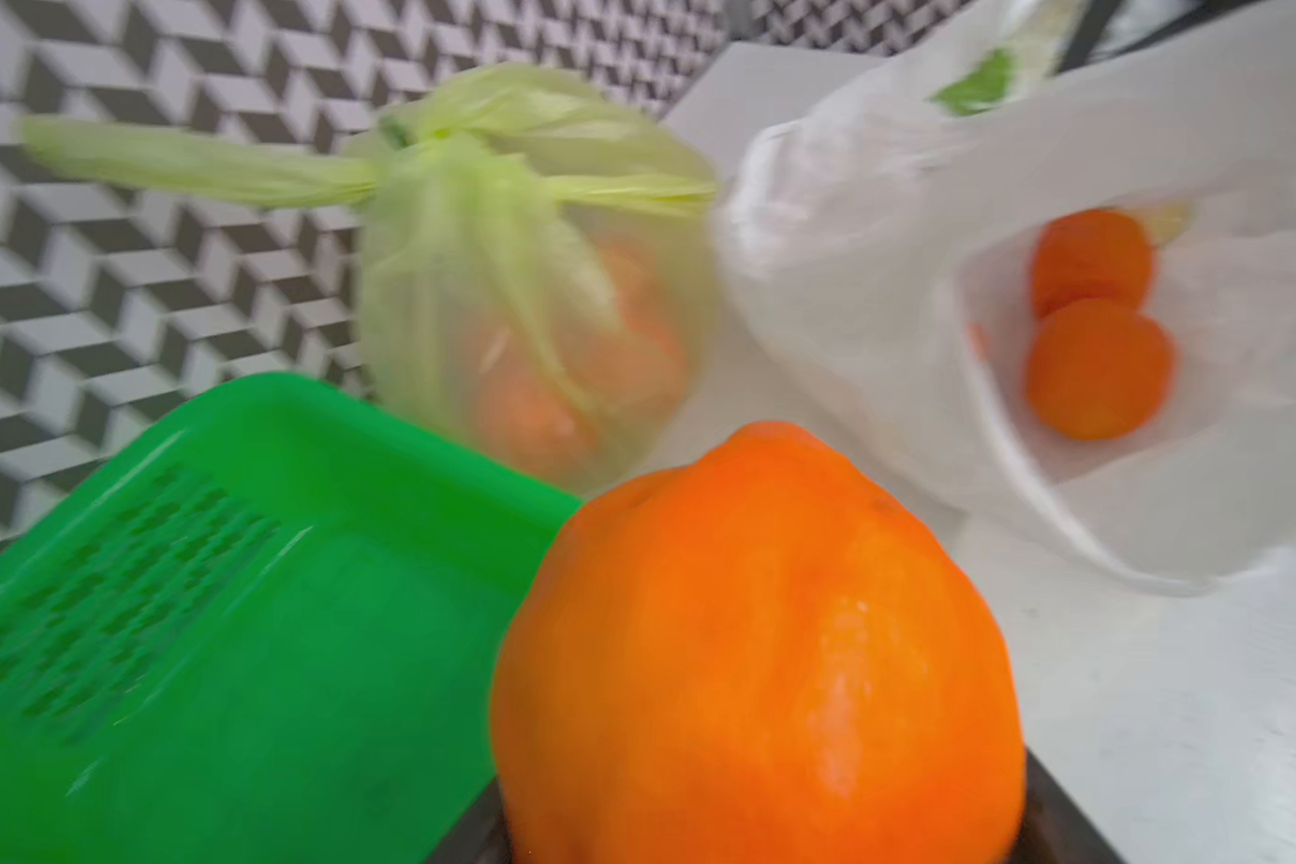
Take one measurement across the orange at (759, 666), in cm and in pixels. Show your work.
Real size ≈ 6.1 cm
Opposite edges: (498, 666), (1008, 666)
Size in pixels = 1008 - 498 = 510 px
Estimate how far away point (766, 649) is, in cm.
6.4
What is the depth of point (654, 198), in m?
0.355
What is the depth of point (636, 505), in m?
0.079
